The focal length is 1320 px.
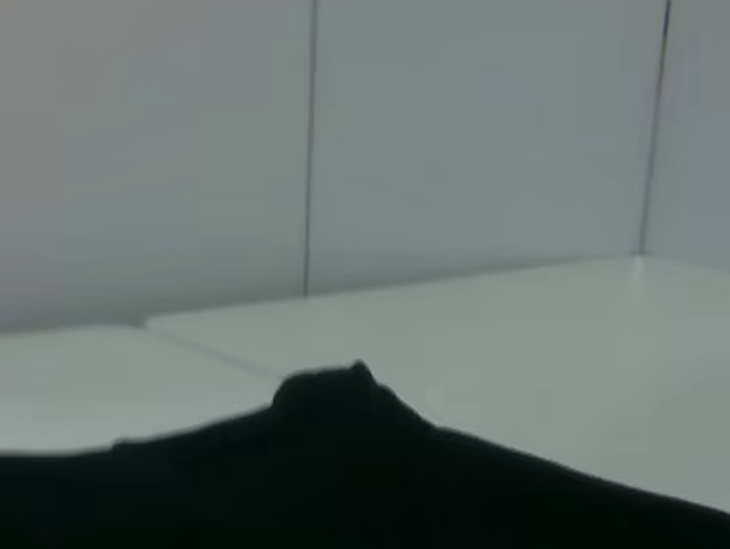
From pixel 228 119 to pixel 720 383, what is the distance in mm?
423

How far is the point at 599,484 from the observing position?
626 millimetres

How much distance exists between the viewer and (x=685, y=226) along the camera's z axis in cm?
129.0

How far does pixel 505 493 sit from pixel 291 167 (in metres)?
0.511

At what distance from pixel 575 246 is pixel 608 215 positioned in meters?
0.049

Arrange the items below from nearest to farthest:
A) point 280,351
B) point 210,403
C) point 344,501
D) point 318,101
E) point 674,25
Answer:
point 344,501
point 210,403
point 280,351
point 318,101
point 674,25

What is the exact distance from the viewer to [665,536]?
0.569m

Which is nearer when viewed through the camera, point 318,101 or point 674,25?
point 318,101

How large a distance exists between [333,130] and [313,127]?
2.0cm

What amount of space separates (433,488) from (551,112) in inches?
26.76

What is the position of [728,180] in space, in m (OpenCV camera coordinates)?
(0.338, -0.087, 1.247)

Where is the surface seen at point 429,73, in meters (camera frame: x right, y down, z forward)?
(0.055, -0.170, 1.135)

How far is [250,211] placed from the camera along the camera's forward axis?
105.4 centimetres

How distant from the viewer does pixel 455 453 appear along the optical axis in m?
0.663

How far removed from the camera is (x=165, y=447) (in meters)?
0.648

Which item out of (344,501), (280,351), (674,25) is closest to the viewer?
(344,501)

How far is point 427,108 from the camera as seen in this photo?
1142 millimetres

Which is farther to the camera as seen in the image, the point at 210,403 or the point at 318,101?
the point at 318,101

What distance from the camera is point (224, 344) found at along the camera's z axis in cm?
90.2

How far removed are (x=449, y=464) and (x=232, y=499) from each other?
0.121m

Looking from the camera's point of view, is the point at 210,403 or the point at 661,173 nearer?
the point at 210,403

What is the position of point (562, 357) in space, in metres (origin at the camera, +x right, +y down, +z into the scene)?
(0.134, 0.056, 0.898)

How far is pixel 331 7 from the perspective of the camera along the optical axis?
3.494ft
